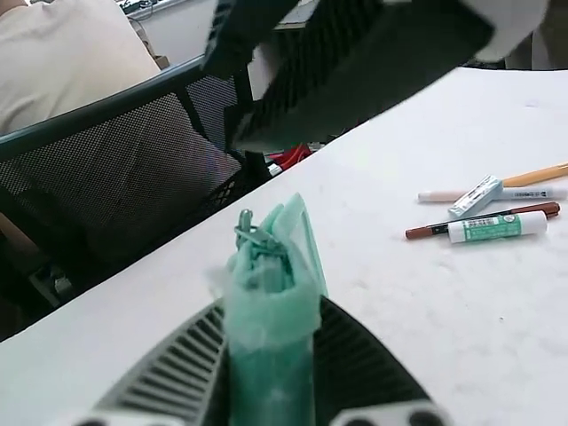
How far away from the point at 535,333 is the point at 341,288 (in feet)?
0.53

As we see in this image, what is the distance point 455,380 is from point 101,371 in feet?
1.06

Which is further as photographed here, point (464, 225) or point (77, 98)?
point (77, 98)

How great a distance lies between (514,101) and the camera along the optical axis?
1.873ft

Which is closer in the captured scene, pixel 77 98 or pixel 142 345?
pixel 142 345

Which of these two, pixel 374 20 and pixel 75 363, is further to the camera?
pixel 75 363

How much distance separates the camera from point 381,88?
85 mm

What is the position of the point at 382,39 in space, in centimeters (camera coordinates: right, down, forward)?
(1.8, -3.2, 7.4)

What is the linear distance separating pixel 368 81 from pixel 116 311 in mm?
457

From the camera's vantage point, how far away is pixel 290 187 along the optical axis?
573 mm

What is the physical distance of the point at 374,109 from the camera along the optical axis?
0.09 m

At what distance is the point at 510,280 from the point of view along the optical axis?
335 millimetres

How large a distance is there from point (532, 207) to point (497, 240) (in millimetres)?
45

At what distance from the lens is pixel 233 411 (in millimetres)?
105

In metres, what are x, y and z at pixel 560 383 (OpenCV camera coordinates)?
(0.179, 0.110, 0.258)

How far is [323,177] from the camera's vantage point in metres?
0.57

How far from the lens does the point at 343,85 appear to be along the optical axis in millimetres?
85

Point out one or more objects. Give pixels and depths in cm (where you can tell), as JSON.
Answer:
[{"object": "crumpled teal pouch", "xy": [269, 297], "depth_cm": 10.8}, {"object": "black mesh chair", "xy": [107, 186]}, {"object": "eraser", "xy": [475, 198], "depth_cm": 40.2}, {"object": "glue stick", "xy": [498, 227], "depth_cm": 36.7}]
